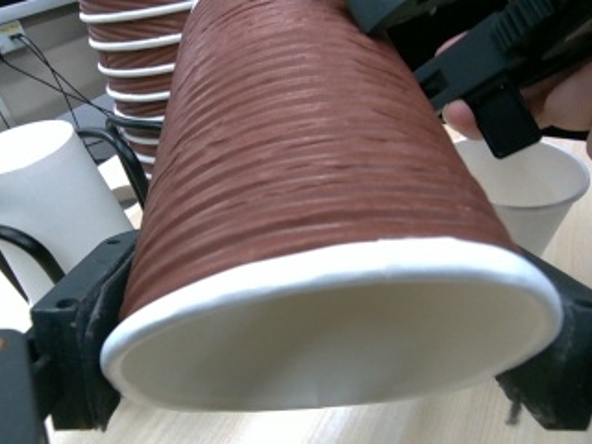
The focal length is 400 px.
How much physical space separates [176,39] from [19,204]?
11.4 cm

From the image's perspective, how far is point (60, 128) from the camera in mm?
190

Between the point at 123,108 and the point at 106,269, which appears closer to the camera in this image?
the point at 106,269

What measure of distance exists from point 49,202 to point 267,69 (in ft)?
0.502

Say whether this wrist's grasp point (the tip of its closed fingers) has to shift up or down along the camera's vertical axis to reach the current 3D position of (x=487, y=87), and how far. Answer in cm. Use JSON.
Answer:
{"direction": "up", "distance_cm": 5.5}

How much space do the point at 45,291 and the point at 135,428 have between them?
9.3 cm

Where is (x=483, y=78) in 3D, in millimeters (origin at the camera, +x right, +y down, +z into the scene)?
(65, -50, 144)

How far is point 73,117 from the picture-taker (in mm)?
1541

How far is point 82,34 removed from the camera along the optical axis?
4.815ft

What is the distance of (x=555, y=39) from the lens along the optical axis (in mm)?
129

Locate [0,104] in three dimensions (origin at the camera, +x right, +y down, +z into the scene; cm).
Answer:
(-100.9, -40.3, 129.6)

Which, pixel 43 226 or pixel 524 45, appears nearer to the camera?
pixel 524 45

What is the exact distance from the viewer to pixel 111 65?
0.724 ft

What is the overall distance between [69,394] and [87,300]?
17 mm

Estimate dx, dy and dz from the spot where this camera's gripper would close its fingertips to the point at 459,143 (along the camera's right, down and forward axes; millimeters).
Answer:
(97, -55, 135)

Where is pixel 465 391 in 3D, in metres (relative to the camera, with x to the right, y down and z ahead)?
(0.092, 0.092, 0.224)

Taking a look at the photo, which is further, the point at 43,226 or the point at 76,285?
the point at 43,226

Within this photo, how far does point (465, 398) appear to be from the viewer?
8.70 inches

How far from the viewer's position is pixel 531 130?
14.8 cm

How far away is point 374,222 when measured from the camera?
50mm

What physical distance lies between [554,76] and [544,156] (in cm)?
9.3

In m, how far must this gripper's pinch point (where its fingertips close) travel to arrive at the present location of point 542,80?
0.115

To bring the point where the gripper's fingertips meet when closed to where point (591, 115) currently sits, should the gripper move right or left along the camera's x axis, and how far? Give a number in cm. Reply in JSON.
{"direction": "right", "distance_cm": 10.3}

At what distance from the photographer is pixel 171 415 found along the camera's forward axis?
224mm

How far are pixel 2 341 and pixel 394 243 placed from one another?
0.063 meters

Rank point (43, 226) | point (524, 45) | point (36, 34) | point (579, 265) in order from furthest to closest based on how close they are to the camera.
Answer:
point (36, 34) > point (579, 265) > point (43, 226) > point (524, 45)

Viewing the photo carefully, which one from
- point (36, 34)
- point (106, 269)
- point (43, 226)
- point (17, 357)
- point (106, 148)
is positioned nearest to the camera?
point (17, 357)
